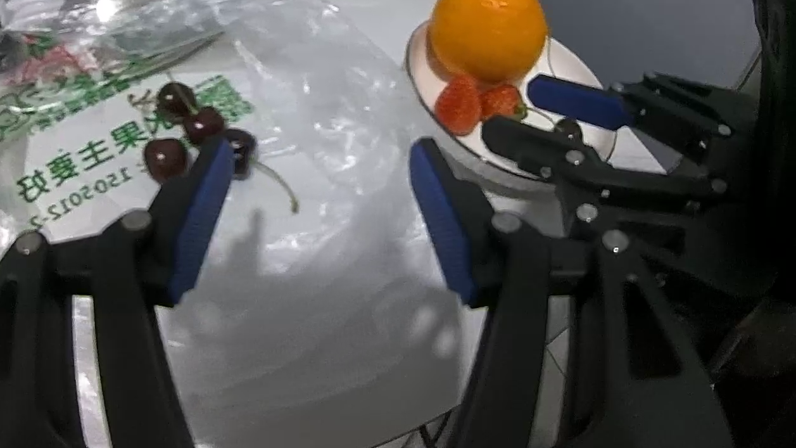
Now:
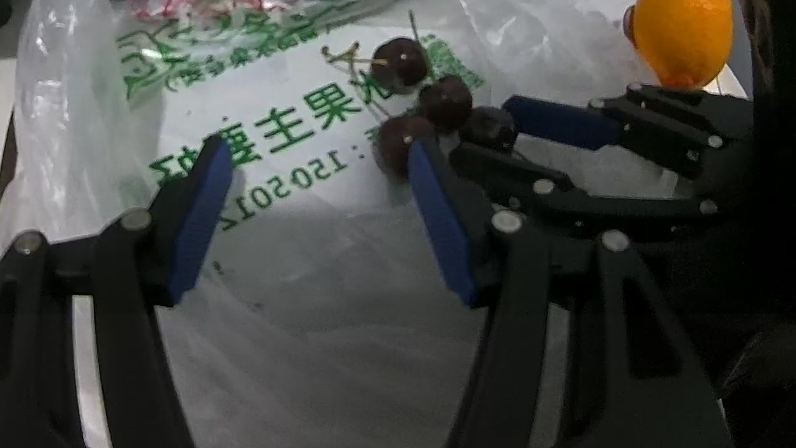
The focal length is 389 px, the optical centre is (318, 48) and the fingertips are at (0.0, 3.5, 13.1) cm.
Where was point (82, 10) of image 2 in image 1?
out of view
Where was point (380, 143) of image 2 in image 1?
[146, 160]
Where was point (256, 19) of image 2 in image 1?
[81, 79]
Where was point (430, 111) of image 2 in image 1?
[190, 136]
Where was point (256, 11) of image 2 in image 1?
[80, 73]
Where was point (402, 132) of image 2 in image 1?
[156, 152]
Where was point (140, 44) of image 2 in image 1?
[8, 102]
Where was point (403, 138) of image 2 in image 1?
[157, 156]
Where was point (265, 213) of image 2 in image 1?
[77, 209]
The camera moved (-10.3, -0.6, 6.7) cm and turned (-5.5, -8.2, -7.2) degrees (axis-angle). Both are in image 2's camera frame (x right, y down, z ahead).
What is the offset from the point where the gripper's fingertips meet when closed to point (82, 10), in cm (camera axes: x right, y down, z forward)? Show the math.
Same point in image 1: out of view, so can't triangulate
Depth ~ 11.1 cm
Right of the camera ~ -7.8 cm
Down from the camera ~ -1.3 cm
From the fingertips = (right, down, depth) - fingertips = (-7.8, -1.3, 11.1) - (0.0, 3.5, 13.1) = (-7.8, -4.8, -2.0) cm
Between the fingers? no
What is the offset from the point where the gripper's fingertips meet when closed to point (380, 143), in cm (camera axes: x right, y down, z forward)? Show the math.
Same point in image 1: (146, 160)
Lens distortion: too large to triangulate
Depth ~ 15.5 cm
Right of the camera ~ 2.6 cm
Down from the camera ~ 3.9 cm
From the fingertips = (right, down, depth) - fingertips = (2.6, 3.9, 15.5) - (0.0, 3.5, 13.1) = (2.6, 0.4, 2.4) cm
Between the fingers? no
